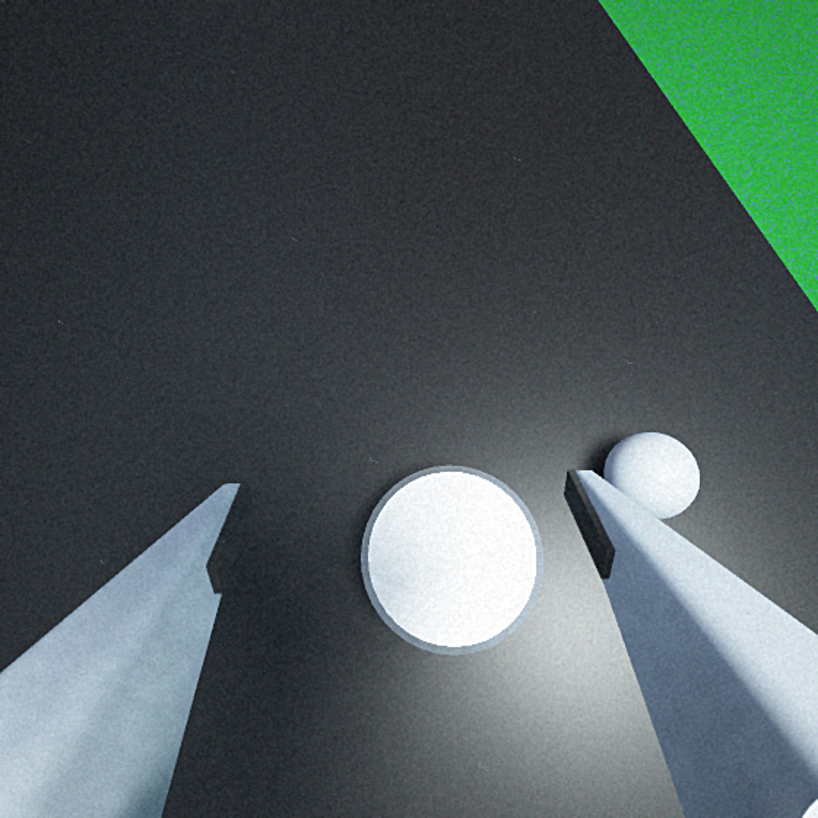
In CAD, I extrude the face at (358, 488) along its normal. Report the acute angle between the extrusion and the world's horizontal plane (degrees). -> Approx. 90 degrees
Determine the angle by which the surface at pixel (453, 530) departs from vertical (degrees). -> Approx. 90 degrees
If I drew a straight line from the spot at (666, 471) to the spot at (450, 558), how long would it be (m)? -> Approx. 0.106 m
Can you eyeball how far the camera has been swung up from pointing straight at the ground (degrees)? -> Approx. 18 degrees
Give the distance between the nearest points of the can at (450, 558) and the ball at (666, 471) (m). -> Approx. 0.042 m
